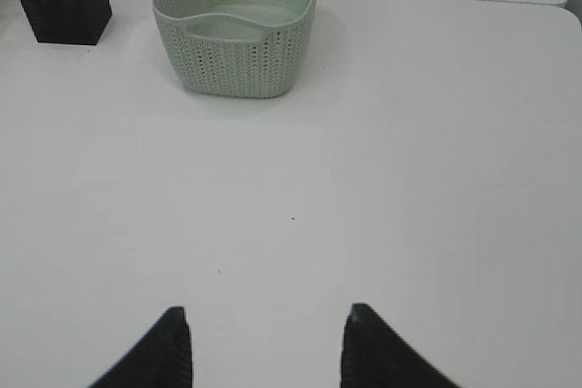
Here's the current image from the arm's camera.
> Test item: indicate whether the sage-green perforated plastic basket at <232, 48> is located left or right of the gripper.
left
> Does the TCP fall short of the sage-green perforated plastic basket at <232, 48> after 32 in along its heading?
Nope
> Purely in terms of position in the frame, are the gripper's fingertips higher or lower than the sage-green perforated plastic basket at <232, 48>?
Lower
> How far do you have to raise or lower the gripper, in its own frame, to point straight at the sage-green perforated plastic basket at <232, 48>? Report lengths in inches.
1.2 up
